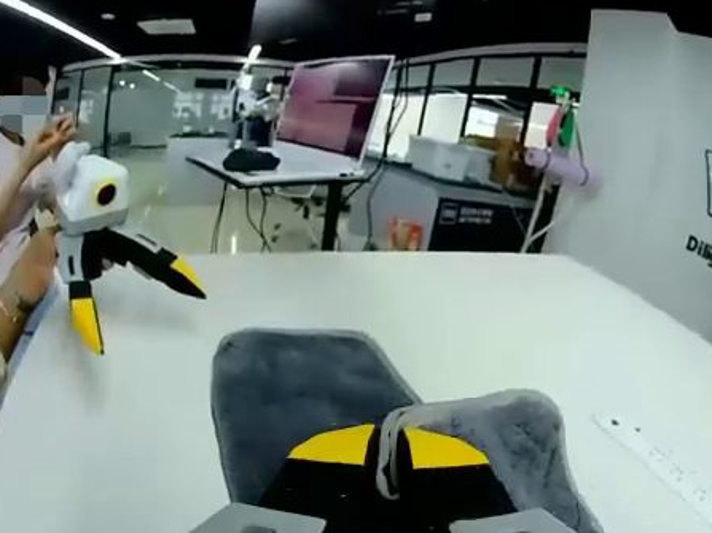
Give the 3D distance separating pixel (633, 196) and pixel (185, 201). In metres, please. 4.1 metres.
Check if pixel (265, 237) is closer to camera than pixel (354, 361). No.
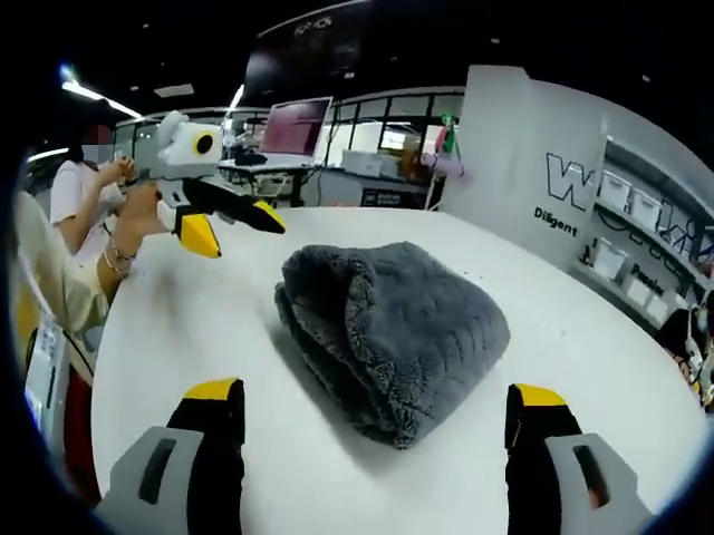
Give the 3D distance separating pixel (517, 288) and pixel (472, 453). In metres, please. 0.4 metres.
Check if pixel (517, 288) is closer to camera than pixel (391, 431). No.
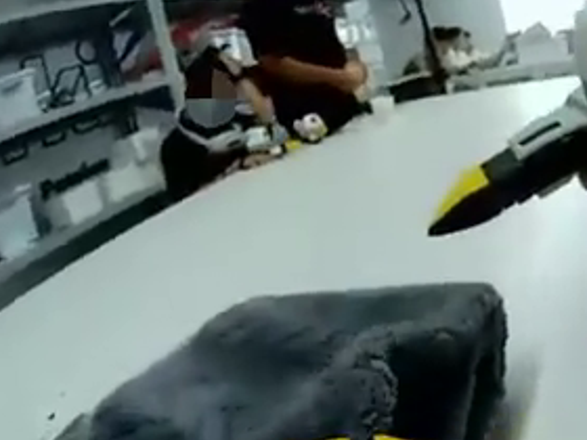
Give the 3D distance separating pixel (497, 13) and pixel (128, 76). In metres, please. 4.6 metres.
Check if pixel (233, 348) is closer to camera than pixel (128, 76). Yes.
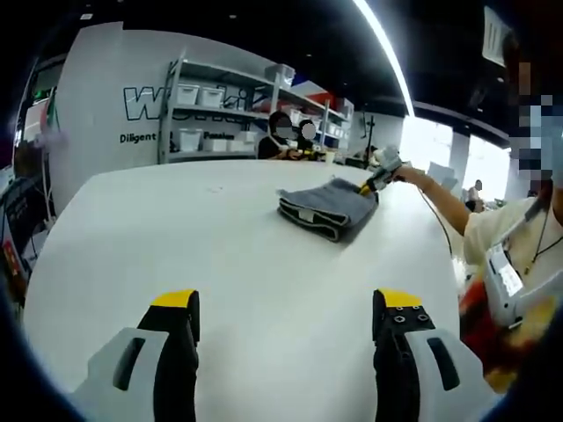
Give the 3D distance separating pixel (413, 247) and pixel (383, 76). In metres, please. 4.3 metres.
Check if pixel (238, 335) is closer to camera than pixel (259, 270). Yes.
